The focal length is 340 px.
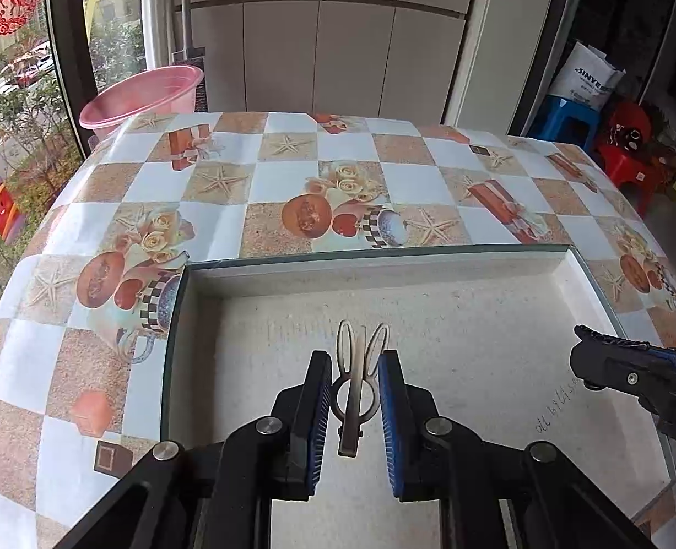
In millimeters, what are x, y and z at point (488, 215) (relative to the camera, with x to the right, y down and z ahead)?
(144, -57, 300)

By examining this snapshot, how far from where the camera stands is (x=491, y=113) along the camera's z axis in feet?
3.978

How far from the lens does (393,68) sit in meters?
1.191

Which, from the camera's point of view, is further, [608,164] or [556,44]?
[608,164]

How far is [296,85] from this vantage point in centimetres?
125.2

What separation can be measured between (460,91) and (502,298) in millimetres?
1286

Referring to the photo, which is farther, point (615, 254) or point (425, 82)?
point (425, 82)

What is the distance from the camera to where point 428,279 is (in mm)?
233

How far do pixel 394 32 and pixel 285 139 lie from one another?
3.572ft

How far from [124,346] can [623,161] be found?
6.275 feet

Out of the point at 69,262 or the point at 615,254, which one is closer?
the point at 69,262

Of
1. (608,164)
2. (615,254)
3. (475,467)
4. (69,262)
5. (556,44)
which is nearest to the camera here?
(475,467)

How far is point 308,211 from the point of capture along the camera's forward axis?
0.281 meters

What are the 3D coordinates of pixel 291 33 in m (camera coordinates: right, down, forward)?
(-0.190, -0.923, 1.059)

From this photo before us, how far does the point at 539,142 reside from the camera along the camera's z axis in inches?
17.22

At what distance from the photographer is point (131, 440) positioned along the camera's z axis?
0.494ft

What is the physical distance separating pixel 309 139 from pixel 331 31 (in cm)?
105.0

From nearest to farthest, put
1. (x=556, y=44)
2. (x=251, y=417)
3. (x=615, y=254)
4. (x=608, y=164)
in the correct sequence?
(x=251, y=417) < (x=615, y=254) < (x=556, y=44) < (x=608, y=164)

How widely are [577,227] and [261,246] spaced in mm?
326

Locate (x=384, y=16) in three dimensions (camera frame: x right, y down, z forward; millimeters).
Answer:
(163, -978, 1010)

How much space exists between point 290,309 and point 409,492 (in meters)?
0.160

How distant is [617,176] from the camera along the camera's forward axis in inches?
48.16

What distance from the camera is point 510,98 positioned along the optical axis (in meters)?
1.144
